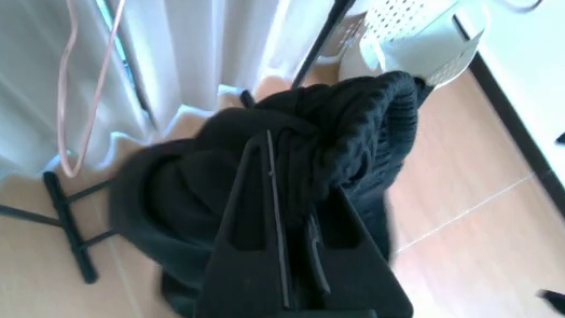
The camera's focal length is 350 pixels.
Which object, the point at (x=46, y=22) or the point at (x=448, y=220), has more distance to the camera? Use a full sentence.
Of the point at (x=46, y=22) and the point at (x=448, y=220), the one sitting further away is the point at (x=448, y=220).

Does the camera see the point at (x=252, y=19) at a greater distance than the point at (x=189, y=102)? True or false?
false

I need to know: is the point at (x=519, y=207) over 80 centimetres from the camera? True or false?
true

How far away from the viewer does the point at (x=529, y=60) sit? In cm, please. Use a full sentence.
The point at (x=529, y=60) lies at roughly 142 centimetres from the camera.

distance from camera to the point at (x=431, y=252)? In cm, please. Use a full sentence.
Seen from the camera, the point at (x=431, y=252) lies at a depth of 138 centimetres.

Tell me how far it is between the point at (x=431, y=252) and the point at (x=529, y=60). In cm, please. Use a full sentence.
The real-world distance between the point at (x=431, y=252) and the point at (x=529, y=60) is approximately 83 centimetres.

